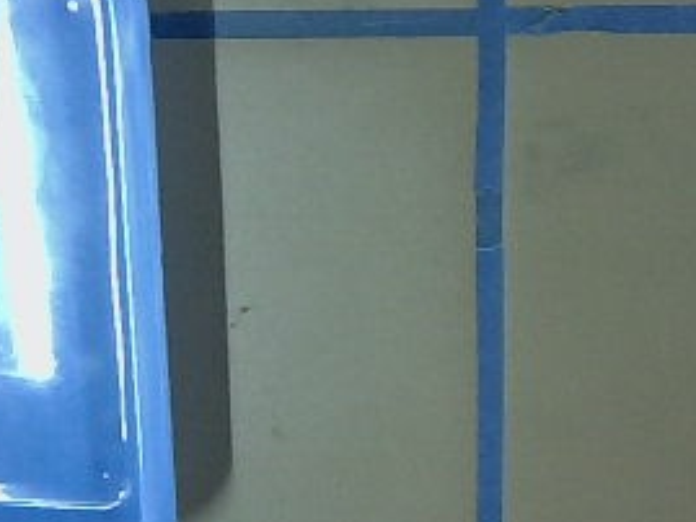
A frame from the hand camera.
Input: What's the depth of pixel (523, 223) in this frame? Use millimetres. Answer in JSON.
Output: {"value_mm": 440}
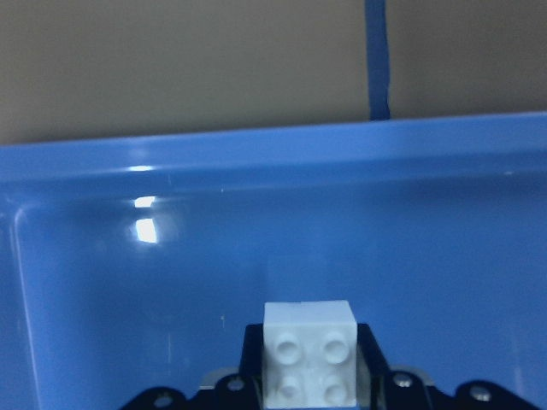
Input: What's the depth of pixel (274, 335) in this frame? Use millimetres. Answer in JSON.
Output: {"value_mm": 132}
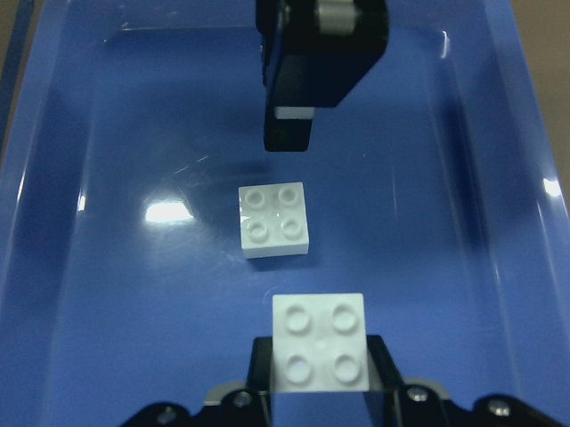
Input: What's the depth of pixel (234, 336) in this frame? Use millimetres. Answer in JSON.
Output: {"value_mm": 199}
